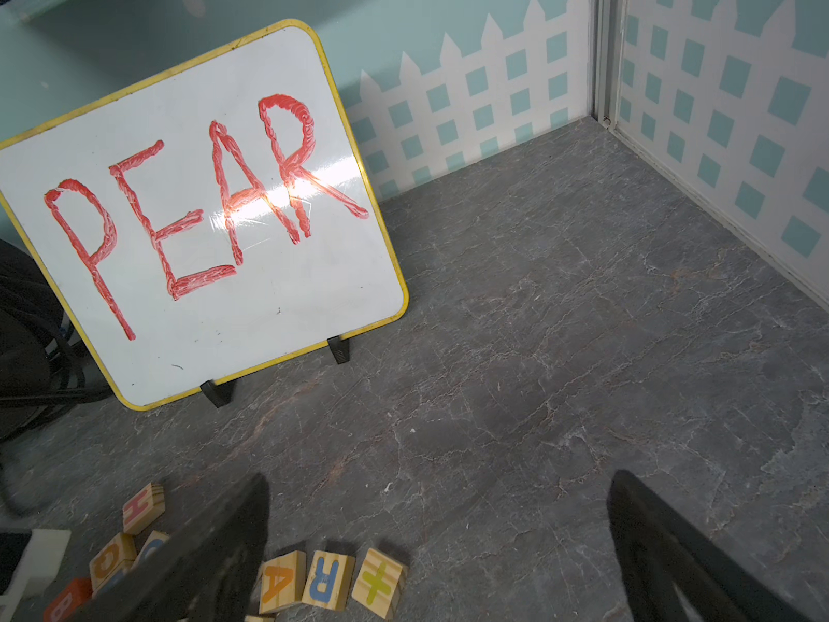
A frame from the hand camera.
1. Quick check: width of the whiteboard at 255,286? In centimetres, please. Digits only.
34.9
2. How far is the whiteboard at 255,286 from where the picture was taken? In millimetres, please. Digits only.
370
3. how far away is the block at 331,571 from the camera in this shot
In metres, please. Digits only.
0.259
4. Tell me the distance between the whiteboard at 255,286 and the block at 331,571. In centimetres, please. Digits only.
25.8
